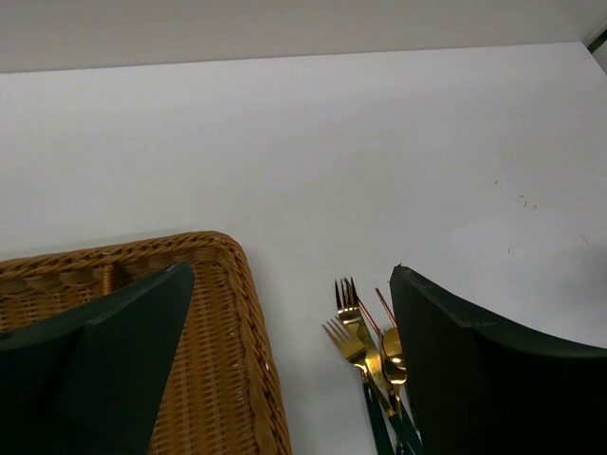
In this image, the thin chopstick at [384, 305] sits on the gripper's right.
The along-axis distance from the fingertips to the thin chopstick at [384, 305] works out to 118 millimetres.
